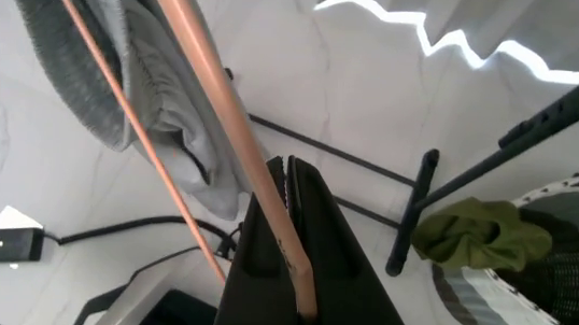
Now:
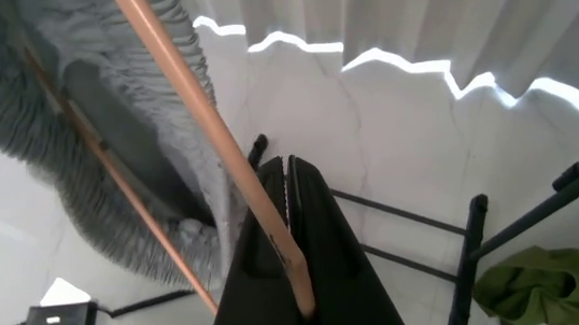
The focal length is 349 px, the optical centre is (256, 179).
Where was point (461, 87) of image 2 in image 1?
[431, 43]
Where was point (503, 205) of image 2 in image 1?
[452, 159]
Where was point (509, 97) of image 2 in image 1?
[476, 57]
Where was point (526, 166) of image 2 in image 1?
[479, 126]
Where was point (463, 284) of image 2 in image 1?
[404, 231]
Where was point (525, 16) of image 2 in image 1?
out of view
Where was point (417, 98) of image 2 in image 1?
[388, 47]
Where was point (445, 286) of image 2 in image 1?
[388, 232]
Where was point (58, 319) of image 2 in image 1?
[1, 243]
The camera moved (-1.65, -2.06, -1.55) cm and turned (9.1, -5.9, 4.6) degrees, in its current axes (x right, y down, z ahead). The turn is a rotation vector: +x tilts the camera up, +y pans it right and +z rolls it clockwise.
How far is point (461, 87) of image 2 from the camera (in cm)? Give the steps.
Same point in image 1: (431, 43)
Lens distortion: small
Corrected for the turn = (431, 43) rotated by (-9.1, 5.9, -4.6) degrees = (458, 83)
Parallax in y = 83 - 87 = -4 px, too small to triangulate
Estimated depth: about 120.8 cm
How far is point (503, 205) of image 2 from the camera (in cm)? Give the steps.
Same point in image 1: (452, 159)
Lens distortion: small
Corrected for the turn = (452, 159) rotated by (-9.1, 5.9, -4.6) degrees = (502, 197)
Parallax in y = 197 - 205 = -8 px, too small to triangulate
Estimated depth: about 103.5 cm
